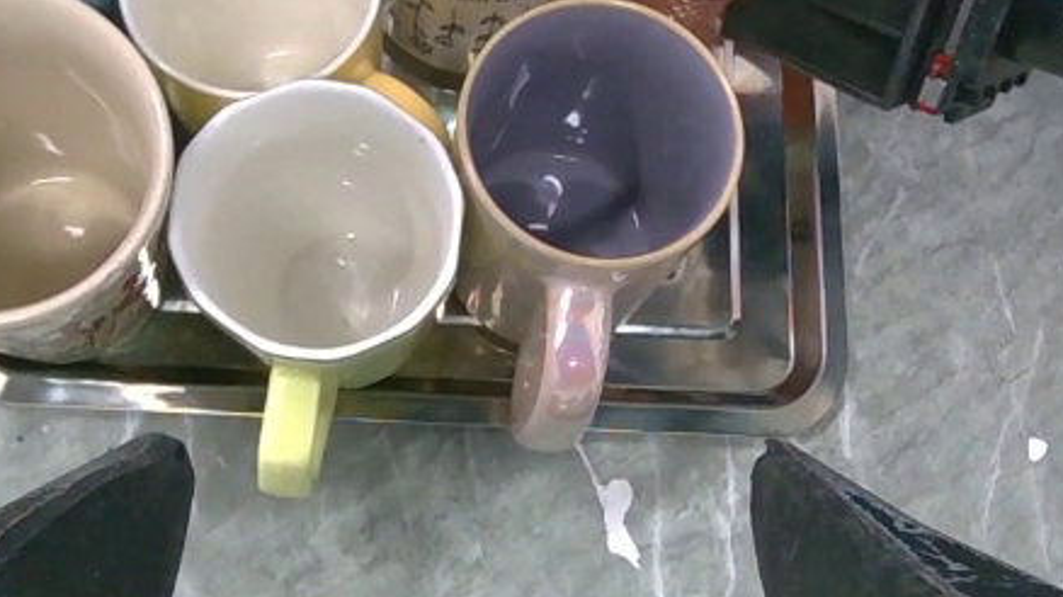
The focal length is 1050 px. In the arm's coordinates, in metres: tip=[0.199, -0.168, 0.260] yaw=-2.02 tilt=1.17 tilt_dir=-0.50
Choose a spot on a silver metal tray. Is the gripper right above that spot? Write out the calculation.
Silver metal tray: at (729, 350)
Where the gripper would land: (402, 568)
Error right in the image ≈ 0.126 m
Error up in the image ≈ 0.087 m
Image right, in the arm's axes = (cos(yaw), sin(yaw)) = (cos(-2.02), sin(-2.02)) = (-0.434, -0.901)
Image up, in the arm's axes = (-sin(yaw), cos(yaw)) = (0.901, -0.434)
Move = error right × image right + error up × image up = 0.126 × (-0.434, -0.901) + 0.087 × (0.901, -0.434) = (0.024, -0.151) m
Goal = tip + move = (0.199, -0.168) + (0.024, -0.151) = (0.223, -0.319) m
Length of the move = √(0.024² + (-0.151)²) = 0.153 m
Lined up (within 0.02 m)? 0.153 ≥ 0.02, so no
